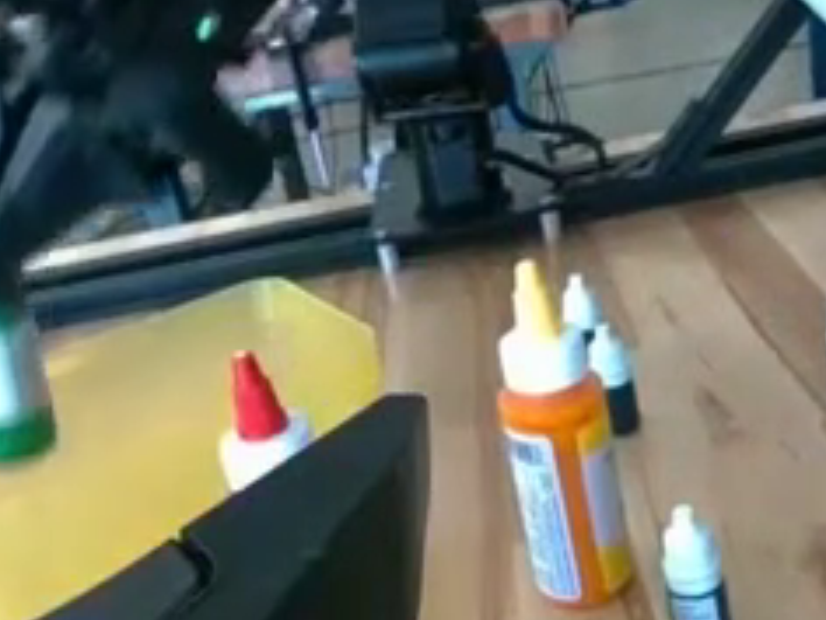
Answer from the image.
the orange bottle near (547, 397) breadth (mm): 33
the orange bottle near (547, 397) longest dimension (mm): 120
